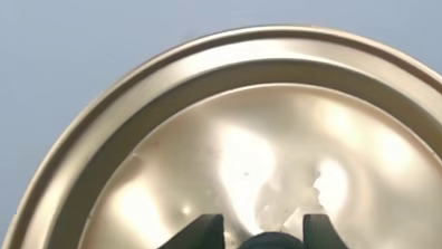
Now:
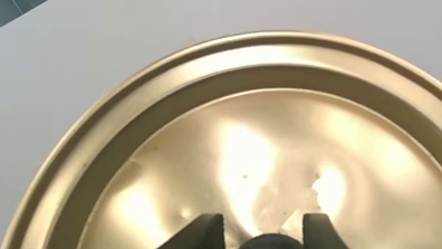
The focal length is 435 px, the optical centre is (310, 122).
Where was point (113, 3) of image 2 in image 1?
out of view
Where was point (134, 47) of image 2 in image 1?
out of view
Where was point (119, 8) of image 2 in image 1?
out of view
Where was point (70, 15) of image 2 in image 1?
out of view
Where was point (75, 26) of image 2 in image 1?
out of view
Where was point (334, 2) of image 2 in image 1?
out of view
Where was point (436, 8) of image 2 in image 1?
out of view
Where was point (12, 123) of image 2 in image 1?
out of view
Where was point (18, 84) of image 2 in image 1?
out of view
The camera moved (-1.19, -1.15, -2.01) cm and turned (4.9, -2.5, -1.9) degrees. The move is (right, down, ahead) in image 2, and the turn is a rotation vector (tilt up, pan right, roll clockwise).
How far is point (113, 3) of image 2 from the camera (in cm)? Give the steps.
Same point in image 1: out of view, so can't triangulate
Depth by eye ≈ 24.6 cm
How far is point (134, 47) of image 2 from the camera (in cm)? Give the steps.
Same point in image 1: out of view, so can't triangulate
Depth by eye ≈ 23.6 cm
